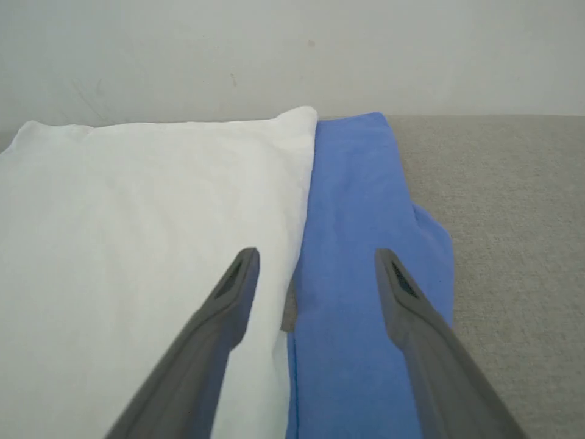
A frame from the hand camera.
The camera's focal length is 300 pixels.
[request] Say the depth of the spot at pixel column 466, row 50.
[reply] About 41.2 cm.
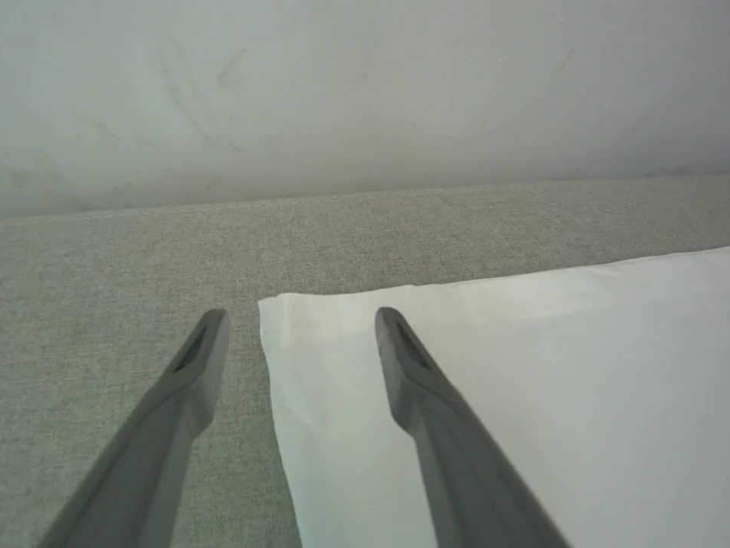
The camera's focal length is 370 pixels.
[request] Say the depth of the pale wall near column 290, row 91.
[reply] About 24.3 cm.
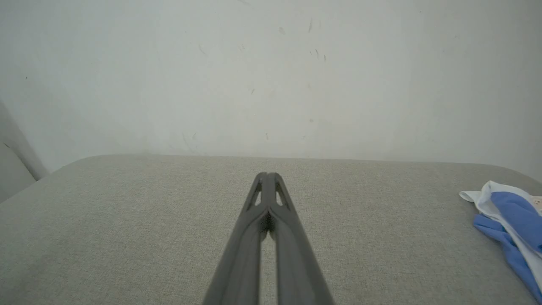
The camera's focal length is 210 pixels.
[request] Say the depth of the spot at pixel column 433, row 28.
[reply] About 42.0 cm.
